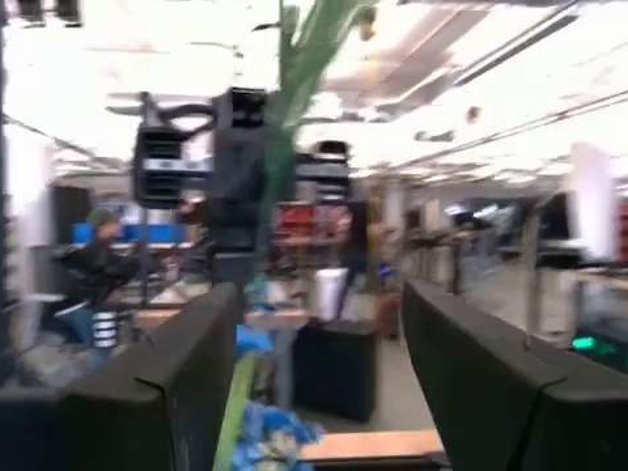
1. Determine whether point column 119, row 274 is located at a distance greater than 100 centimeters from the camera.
Yes.
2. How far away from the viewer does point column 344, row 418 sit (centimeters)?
266.4 centimeters.
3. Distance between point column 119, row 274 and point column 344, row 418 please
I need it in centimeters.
162.2 centimeters.
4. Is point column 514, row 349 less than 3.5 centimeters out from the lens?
No.
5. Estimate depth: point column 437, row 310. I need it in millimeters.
89 millimeters.
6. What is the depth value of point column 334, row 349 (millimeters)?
2662 millimeters.
